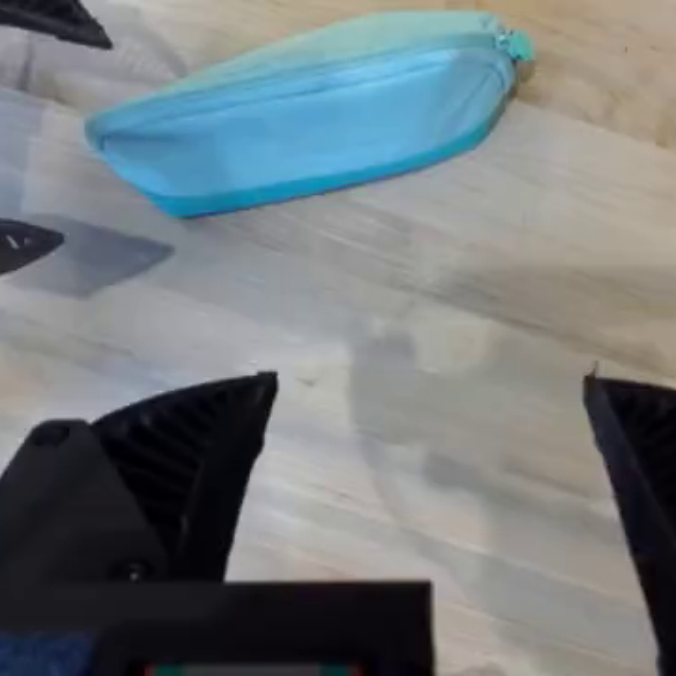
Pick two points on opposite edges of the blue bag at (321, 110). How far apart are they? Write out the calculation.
True size ≈ 24.1 cm
Edges: (113, 168), (530, 54)
Size in the image = √((530 - 113)² + (168 - 54)²) = 432 px
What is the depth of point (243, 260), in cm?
44.1
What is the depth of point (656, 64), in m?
0.431
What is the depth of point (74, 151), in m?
0.440
